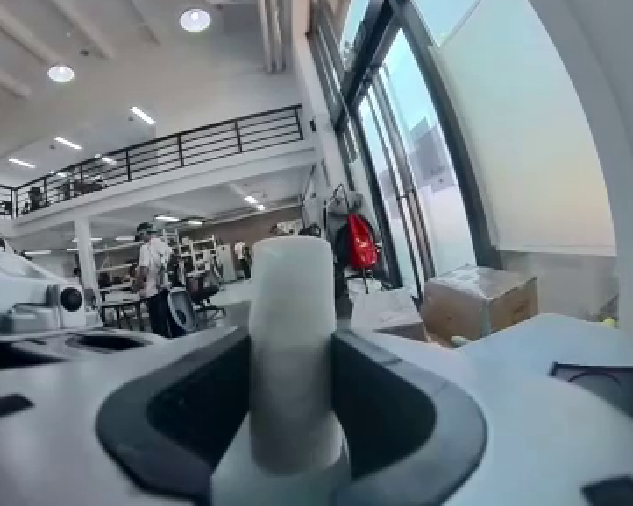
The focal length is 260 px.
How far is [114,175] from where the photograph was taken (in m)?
4.494

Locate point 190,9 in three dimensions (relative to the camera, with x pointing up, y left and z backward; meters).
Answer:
(3.831, 2.009, -2.839)

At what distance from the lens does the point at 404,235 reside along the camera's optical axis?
2.610 meters

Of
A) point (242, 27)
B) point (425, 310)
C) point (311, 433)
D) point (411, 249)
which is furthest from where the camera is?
point (242, 27)

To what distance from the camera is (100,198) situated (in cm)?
443.8

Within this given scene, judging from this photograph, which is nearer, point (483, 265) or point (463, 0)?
point (463, 0)

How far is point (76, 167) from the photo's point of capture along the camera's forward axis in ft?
14.071

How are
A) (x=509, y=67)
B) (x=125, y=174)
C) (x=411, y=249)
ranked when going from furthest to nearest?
(x=125, y=174) > (x=411, y=249) > (x=509, y=67)

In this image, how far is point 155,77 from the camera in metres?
4.030

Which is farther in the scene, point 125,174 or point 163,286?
point 125,174

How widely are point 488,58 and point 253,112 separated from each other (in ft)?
14.556

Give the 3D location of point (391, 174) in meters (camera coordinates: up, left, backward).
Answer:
(0.716, -0.711, -2.346)

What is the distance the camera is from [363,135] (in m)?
2.943

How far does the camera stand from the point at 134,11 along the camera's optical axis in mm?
2755

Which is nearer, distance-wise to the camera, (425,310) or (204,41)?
(425,310)

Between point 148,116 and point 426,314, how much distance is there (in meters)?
5.675

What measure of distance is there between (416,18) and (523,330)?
1.850 meters

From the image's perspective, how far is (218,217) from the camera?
5.815 meters

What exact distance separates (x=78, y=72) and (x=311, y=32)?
514.9 centimetres

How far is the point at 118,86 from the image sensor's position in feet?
12.832

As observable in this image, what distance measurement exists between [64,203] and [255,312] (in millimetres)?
6920

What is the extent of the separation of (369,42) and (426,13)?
70.7 centimetres

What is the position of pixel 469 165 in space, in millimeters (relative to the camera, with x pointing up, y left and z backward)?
(482, -904, -1387)
